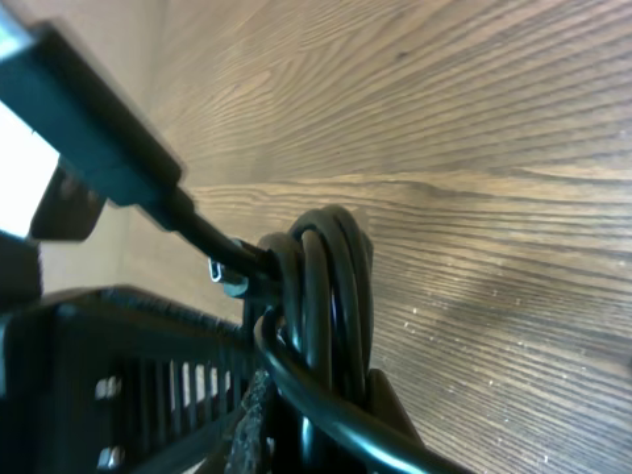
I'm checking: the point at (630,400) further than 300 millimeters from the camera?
No
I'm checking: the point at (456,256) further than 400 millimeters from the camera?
No
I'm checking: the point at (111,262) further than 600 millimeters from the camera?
Yes
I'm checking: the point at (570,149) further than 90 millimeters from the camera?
Yes
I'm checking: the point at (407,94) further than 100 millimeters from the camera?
Yes
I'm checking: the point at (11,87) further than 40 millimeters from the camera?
Yes
